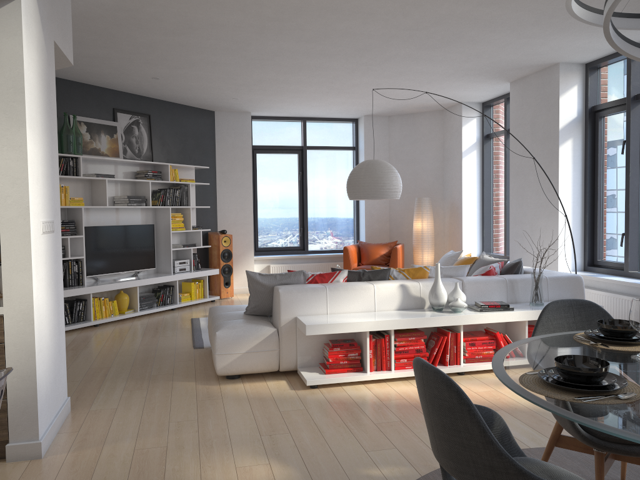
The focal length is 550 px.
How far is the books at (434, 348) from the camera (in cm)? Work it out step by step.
Endpoints: (439, 333), (428, 362)
True span ≈ 25.3 cm
Span in pixels = √((439 − 428)² + (362 − 333)²) = 31 px
Depth = focal length × true span ÷ span in pixels = 550 × 25.3 ÷ 31 = 448.9 cm
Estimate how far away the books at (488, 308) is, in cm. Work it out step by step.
Endpoints: (467, 306), (514, 309)
True span ≈ 39.4 cm
Span in pixels = √((514 − 467)² + (309 − 306)²) = 47 px
Depth = focal length × true span ÷ span in pixels = 550 × 39.4 ÷ 47 = 461.1 cm
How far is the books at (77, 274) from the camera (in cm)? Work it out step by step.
Endpoints: (77, 262), (77, 286)
True span ≈ 28.3 cm
Span in pixels = 286 − 262 = 24 px
Depth = focal length × true span ÷ span in pixels = 550 × 28.3 ÷ 24 = 648.5 cm
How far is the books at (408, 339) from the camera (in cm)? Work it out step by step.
Endpoints: (394, 340), (426, 338)
True span ≈ 25.9 cm
Span in pixels = √((426 − 394)² + (340 − 338)²) = 32 px
Depth = focal length × true span ÷ span in pixels = 550 × 25.9 ÷ 32 = 445.2 cm
